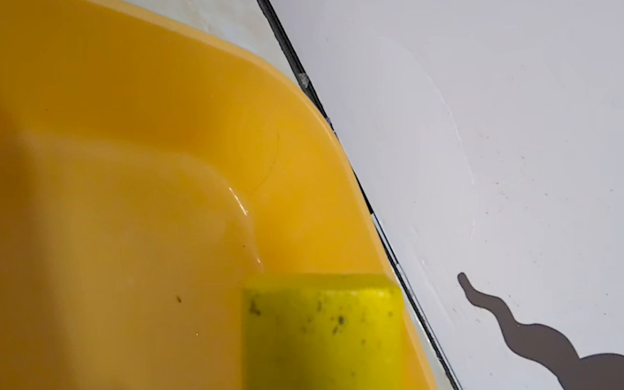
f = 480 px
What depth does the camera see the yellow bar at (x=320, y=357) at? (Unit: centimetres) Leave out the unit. 8.4
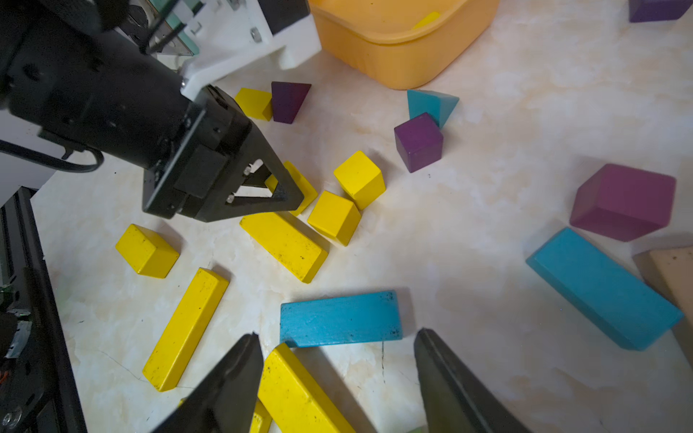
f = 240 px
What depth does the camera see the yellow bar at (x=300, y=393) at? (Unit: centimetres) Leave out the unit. 15.6
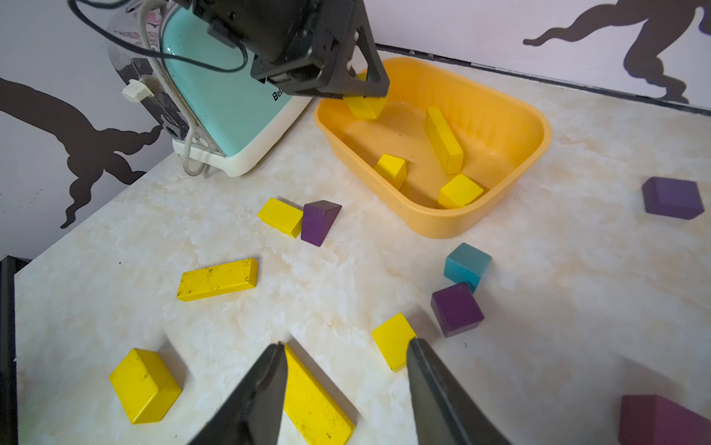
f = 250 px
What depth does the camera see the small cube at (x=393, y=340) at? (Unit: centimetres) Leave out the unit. 19.7
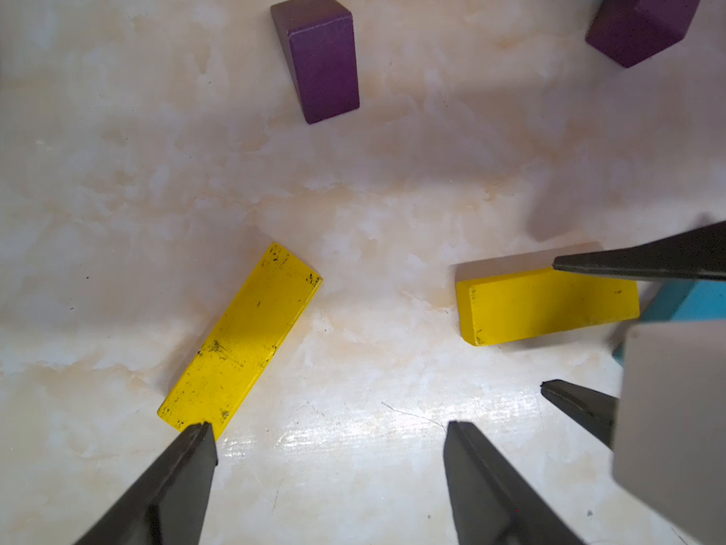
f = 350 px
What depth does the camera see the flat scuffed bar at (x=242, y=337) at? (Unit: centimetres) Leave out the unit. 15.7
